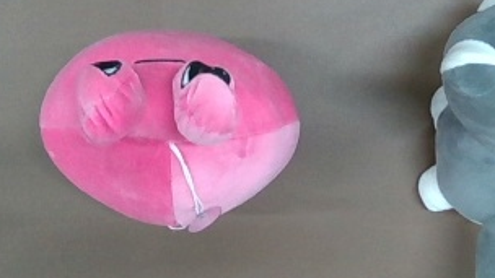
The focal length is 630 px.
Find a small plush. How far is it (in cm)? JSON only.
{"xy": [171, 125], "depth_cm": 39.3}
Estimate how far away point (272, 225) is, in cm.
56.5
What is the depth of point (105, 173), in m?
0.421
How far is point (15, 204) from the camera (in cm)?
56.1
